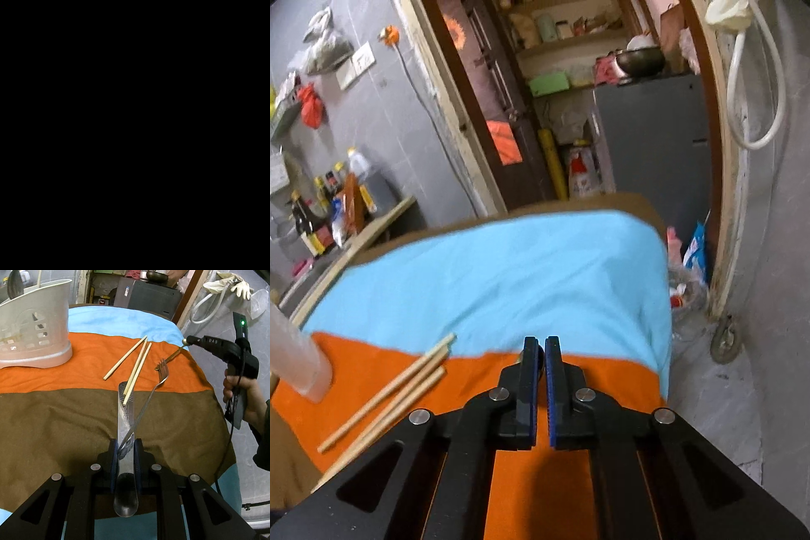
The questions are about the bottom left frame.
Can you tell how far the silver fork at x=162, y=373 is from the camera? Tell me briefly.

Roughly 21.8 cm from the viewpoint.

Length of the straight line joining the spot at pixel x=87, y=330 and the silver fork at x=162, y=373? Tell me briefly.

18.4 cm

Along the viewing direction, how far away is the gold spoon at x=174, y=354? Answer in a sentence.

It's about 27.4 cm away.

what is distance of the spot at pixel x=122, y=401 to the camera
Tell me briefly.

Around 15.7 cm.

